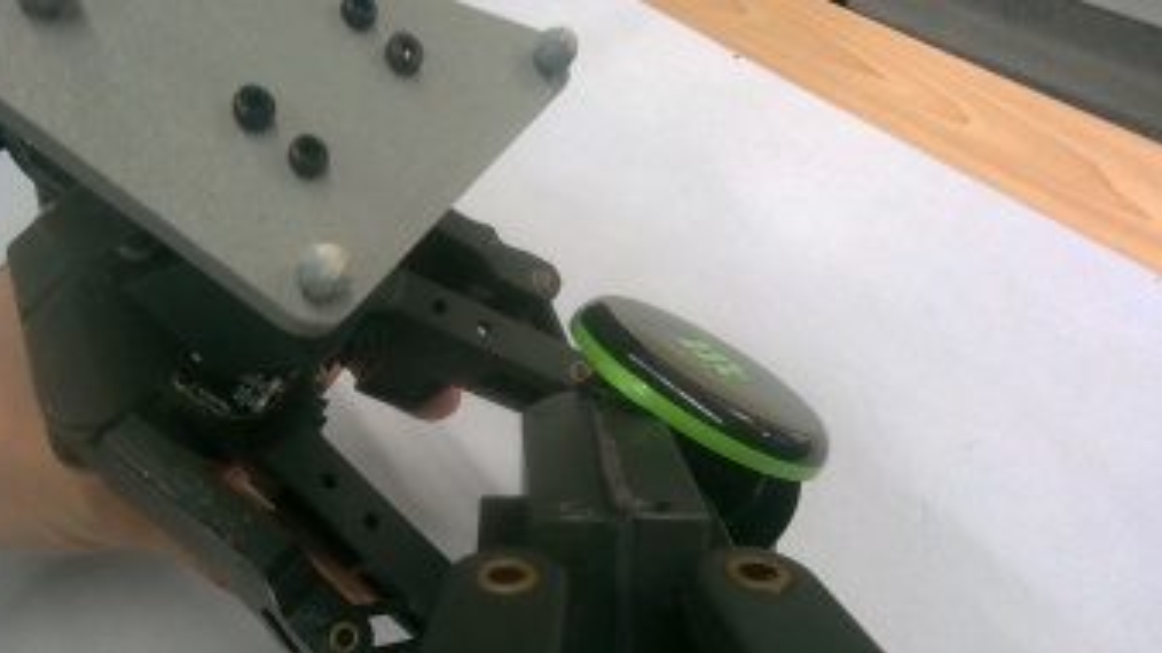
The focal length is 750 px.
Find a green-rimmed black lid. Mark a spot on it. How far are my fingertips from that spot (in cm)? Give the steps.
Where the fingertips would meet: pixel (577, 455), depth: about 11.2 cm
Green-rimmed black lid: pixel (703, 386), depth: about 12.4 cm
Ahead = object depth - fingertip depth = 12.4 - 11.2 = 1.2 cm
Right of the fingertips: about 2.2 cm
Down from the fingertips: about -1.1 cm
Distance = sqrt(ahead^2 + right^2 + down^2) = sqrt(1.2^2 + 2.2^2 + (-1.1)^2) = 2.7 cm
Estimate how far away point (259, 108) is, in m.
0.065
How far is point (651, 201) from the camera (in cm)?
30.4
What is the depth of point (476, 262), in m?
0.152
